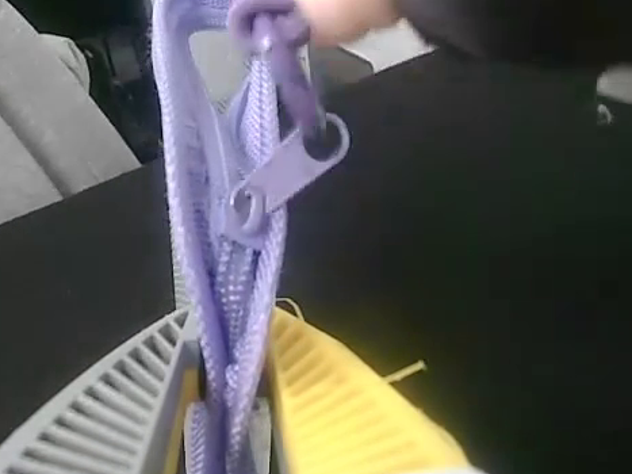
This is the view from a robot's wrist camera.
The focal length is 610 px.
farther from viewpoint the spot at pixel x=134, y=447 vs the spot at pixel x=35, y=183: The spot at pixel x=35, y=183.
dist the spot at pixel x=108, y=429 to the spot at pixel x=405, y=455: 0.044 meters.
farther from viewpoint the spot at pixel x=237, y=278 vs the spot at pixel x=292, y=436: The spot at pixel x=237, y=278.
the spot at pixel x=134, y=447 ↔ the spot at pixel x=35, y=183 distance: 0.497 meters.
camera depth of the spot at pixel x=108, y=429: 0.092 meters.
the spot at pixel x=287, y=415 depth (from camera): 0.098 meters.
the spot at pixel x=405, y=455 z-depth: 0.089 meters.
the spot at pixel x=292, y=436 / the spot at pixel x=287, y=415 distance: 0.005 meters.
